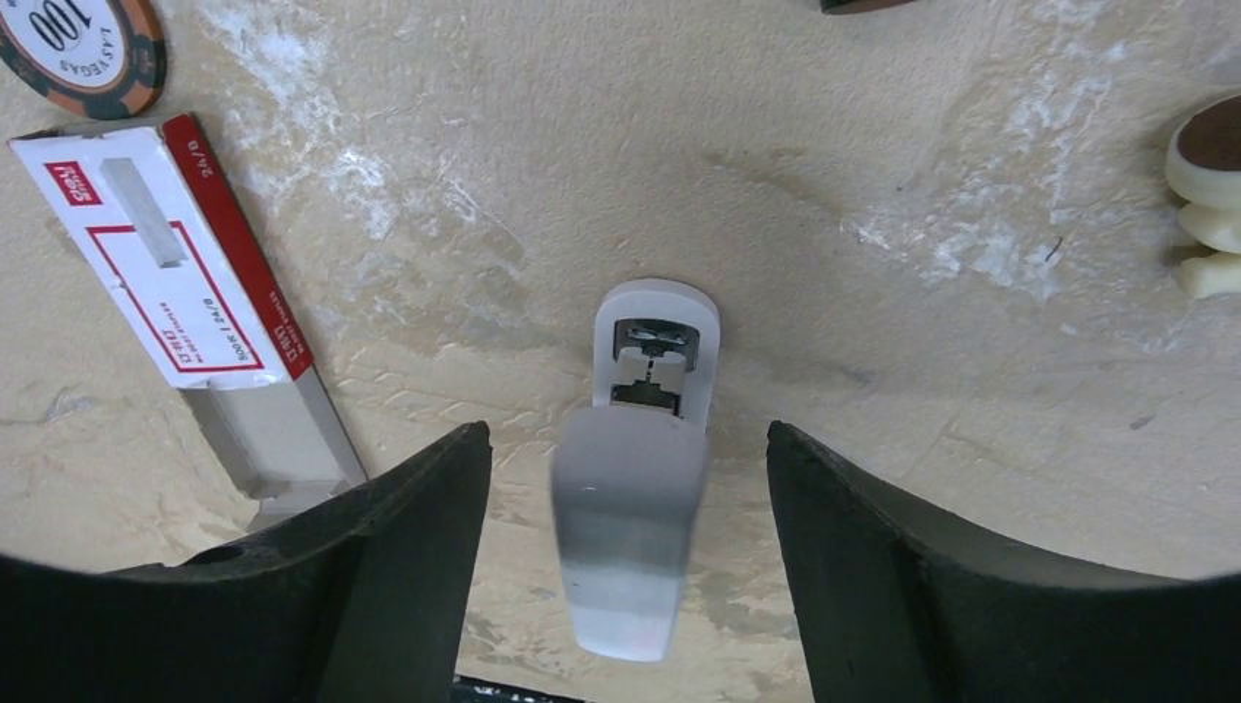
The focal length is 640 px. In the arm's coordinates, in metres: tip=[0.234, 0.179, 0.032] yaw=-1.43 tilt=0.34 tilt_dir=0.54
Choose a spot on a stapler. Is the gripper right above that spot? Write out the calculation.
Stapler: pixel (631, 536)
Spot straight below the gripper: (624, 472)
Offset right in the picture ≈ 0.005 m
Offset up in the picture ≈ 0.003 m
Picture right, in the arm's axes = (cos(yaw), sin(yaw)) = (cos(-1.43), sin(-1.43)) = (0.140, -0.990)
Picture up, in the arm's axes = (-sin(yaw), cos(yaw)) = (0.990, 0.140)
Move = offset right × picture right + offset up × picture up = 0.005 × (0.140, -0.990) + 0.003 × (0.990, 0.140) = (0.004, -0.005) m
New position = tip + move = (0.234, 0.179) + (0.004, -0.005) = (0.238, 0.174) m
Distance to move = √(0.004² + (-0.005)²) = 0.006 m
Lined up (within 0.02 m)? 0.006 < 0.02, so yes
